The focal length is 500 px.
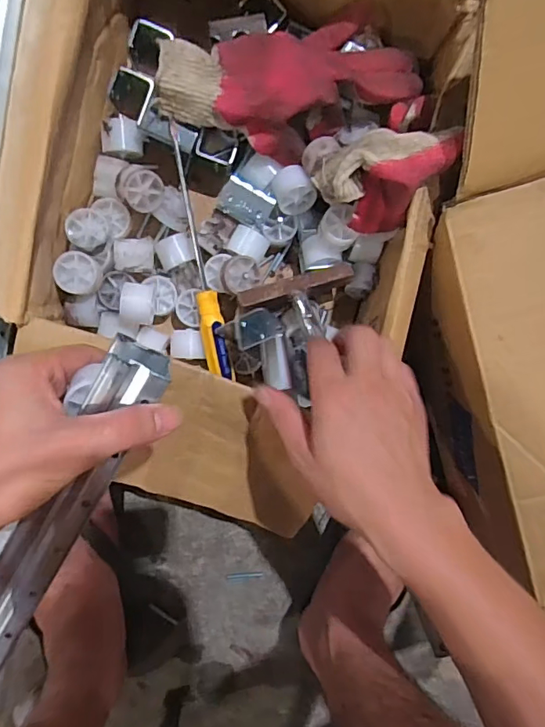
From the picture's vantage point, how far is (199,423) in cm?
39.9

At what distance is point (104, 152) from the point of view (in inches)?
17.05

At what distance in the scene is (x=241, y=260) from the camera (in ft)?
1.45

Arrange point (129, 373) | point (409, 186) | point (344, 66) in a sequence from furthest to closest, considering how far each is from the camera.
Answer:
1. point (344, 66)
2. point (409, 186)
3. point (129, 373)

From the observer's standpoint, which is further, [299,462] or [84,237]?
[84,237]

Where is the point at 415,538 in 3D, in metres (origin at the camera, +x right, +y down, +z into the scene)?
(0.083, 0.102, 0.291)

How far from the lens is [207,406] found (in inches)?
15.36

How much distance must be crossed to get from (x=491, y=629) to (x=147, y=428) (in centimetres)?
22.0

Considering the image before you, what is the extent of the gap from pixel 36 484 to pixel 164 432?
6.8 cm

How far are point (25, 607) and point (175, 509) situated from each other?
8.01 inches

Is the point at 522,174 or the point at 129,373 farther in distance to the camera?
the point at 522,174

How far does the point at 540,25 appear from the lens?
13.48 inches

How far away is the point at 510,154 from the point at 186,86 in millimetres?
253

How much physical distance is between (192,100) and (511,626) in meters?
0.42

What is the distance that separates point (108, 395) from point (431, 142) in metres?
0.28

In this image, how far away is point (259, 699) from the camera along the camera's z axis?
53.9 cm

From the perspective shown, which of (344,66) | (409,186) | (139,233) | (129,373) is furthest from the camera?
(139,233)

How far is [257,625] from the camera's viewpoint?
0.53 m

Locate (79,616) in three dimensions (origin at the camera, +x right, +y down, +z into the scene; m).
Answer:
(-0.164, 0.215, 0.425)

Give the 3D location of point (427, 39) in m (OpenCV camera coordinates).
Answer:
(0.133, -0.277, 0.427)

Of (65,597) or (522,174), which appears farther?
(65,597)

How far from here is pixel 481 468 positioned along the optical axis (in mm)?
399

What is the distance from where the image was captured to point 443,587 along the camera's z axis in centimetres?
28.4
